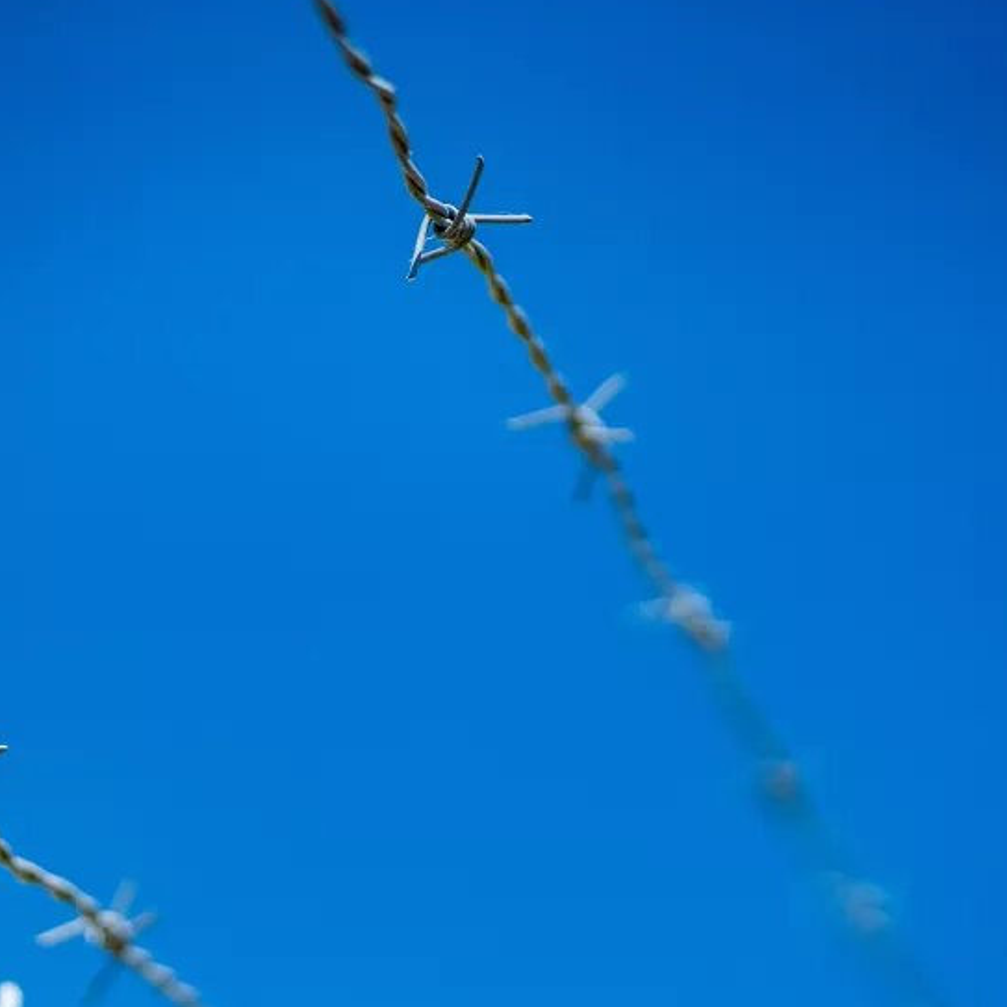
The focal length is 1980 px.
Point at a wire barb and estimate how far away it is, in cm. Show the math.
Location: (455, 225)
Edges: (408, 260), (527, 214)
Size in the image = √((527 - 408)² + (260 - 214)²) = 128 px
Real size ≈ 3.5 cm
Distance from the camera = focal length × real size / size in the image = 1980 × 3.5 / 128 = 54.1 cm
